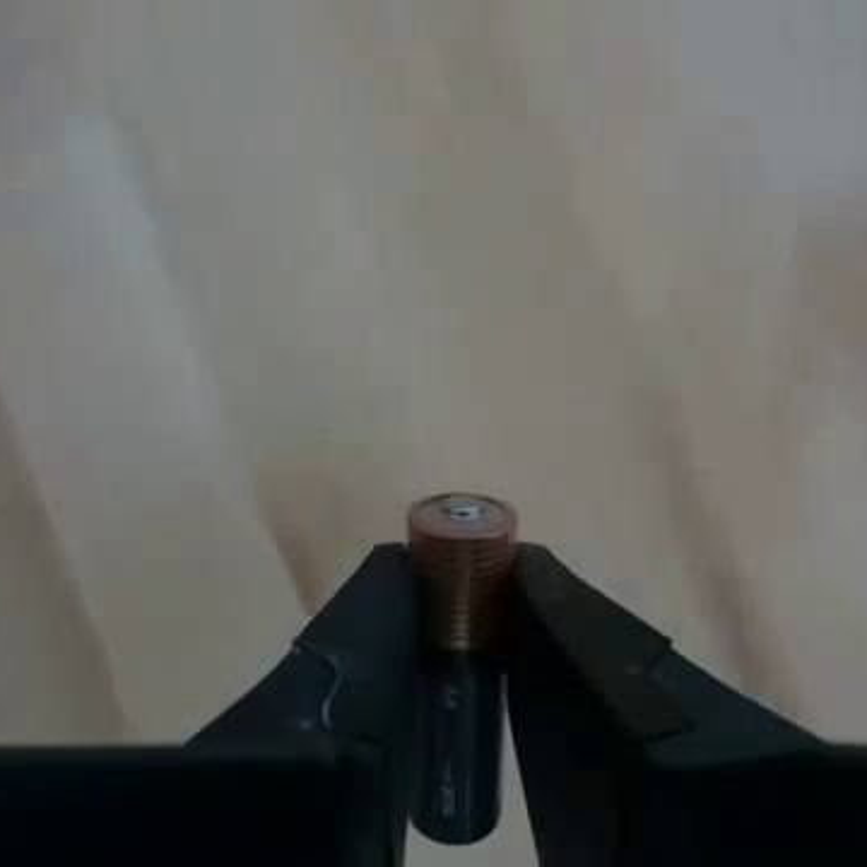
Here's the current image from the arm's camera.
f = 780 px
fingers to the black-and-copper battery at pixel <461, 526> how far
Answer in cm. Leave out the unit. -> 1.6
